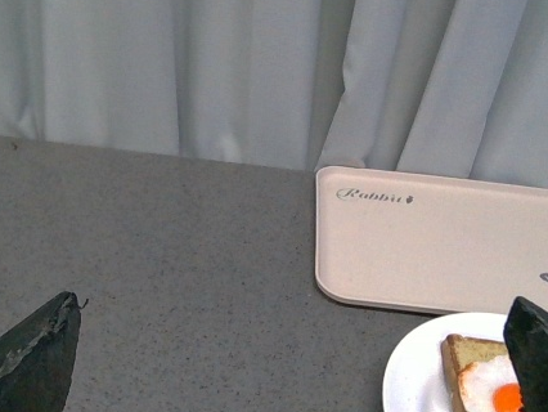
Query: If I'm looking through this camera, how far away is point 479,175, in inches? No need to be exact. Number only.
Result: 28
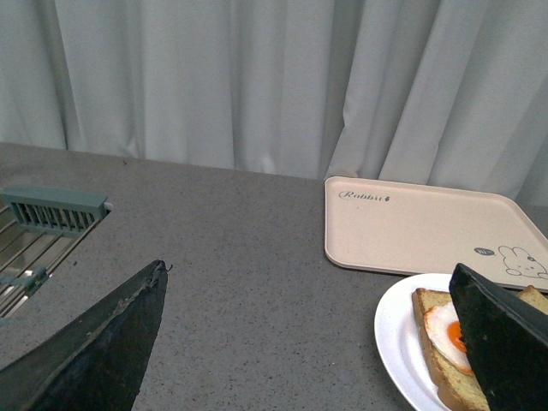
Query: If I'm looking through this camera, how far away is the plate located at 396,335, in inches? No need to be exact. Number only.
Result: 15
